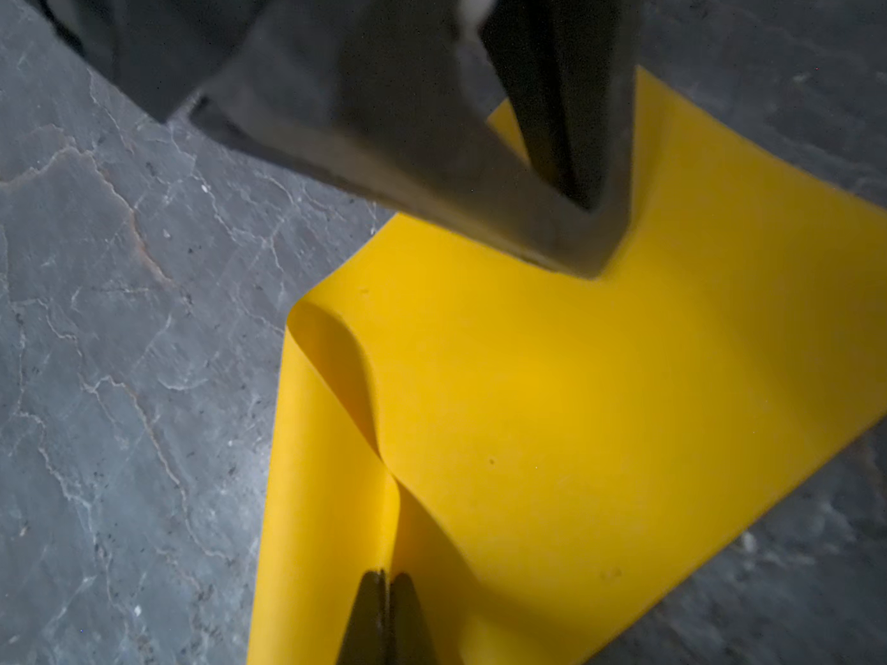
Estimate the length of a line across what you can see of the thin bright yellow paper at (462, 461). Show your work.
Actual size ≈ 15.5 cm
Edge pixels: (250, 637), (808, 176)
Size in the image = √((808 - 250)² + (637 - 176)²) = 724 px
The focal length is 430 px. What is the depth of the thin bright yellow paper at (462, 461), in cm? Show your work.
Distance from the camera = focal length · actual size / size in the image = 430 · 15.5 / 724 = 9.2 cm
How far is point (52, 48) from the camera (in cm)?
17.9
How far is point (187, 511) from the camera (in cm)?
12.0
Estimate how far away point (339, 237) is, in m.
0.120
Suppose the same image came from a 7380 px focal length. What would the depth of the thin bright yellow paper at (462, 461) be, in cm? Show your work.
Distance from the camera = focal length · actual size / size in the image = 7380 · 15.5 / 724 = 158.0 cm
